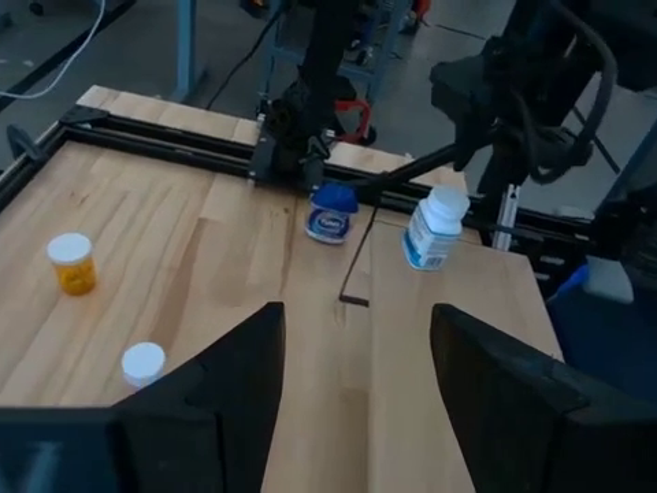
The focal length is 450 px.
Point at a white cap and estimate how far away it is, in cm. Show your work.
Location: (144, 358)
Endpoints: (122, 364), (163, 364)
Size in pixels = 163 - 122 = 41 px
True size ≈ 3.7 cm
Distance from the camera = focal length × true size / size in pixels = 450 × 3.7 / 41 = 40.6 cm
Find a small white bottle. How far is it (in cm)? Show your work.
Location: (433, 233)
Endpoints: (415, 268), (454, 188)
Size in pixels = √((454 - 415)² + (268 - 188)²) = 89 px
True size ≈ 9.3 cm
Distance from the camera = focal length × true size / size in pixels = 450 × 9.3 / 89 = 47.0 cm
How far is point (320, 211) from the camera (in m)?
0.652
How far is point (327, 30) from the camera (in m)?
0.570
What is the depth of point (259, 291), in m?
0.604
